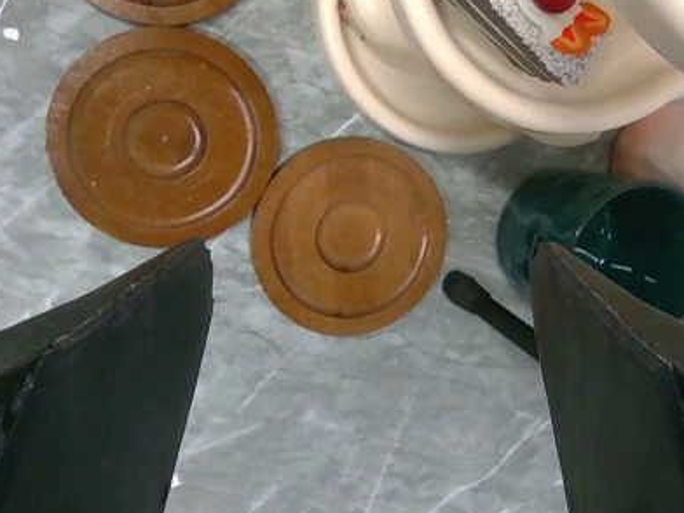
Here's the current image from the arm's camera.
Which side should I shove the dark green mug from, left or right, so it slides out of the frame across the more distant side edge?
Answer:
Right
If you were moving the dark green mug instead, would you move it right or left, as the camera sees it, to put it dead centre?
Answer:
Left
